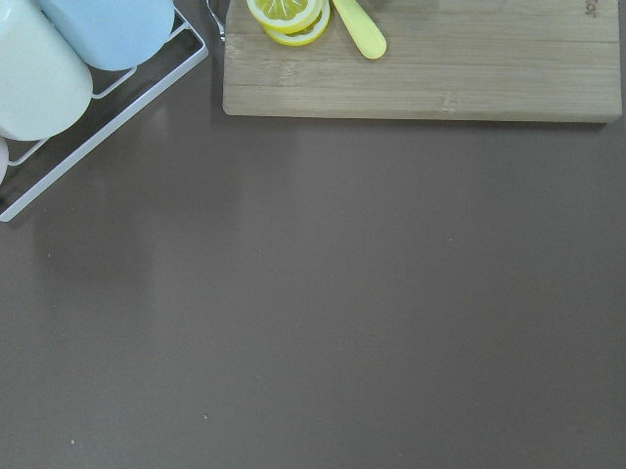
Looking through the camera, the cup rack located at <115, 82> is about 38.3cm away.
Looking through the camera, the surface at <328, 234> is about 38.3cm away.
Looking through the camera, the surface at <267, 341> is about 37.7cm away.
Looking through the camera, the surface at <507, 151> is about 38.7cm away.
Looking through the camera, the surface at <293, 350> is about 37.7cm away.
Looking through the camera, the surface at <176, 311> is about 37.9cm away.
